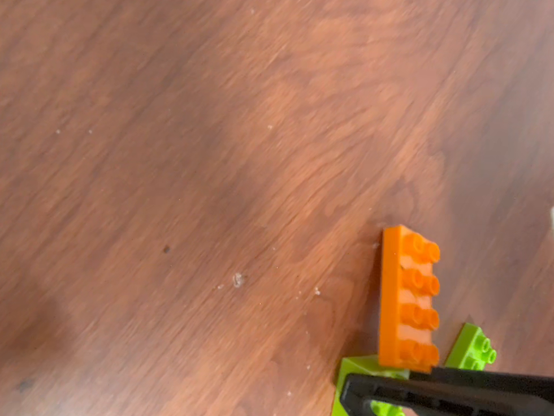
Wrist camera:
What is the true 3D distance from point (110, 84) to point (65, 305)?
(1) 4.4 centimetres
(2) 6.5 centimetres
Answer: 2
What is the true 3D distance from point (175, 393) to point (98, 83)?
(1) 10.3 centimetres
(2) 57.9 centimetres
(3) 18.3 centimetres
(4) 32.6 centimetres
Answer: 1
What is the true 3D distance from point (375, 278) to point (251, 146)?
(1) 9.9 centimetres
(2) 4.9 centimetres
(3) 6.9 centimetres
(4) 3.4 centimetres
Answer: 1
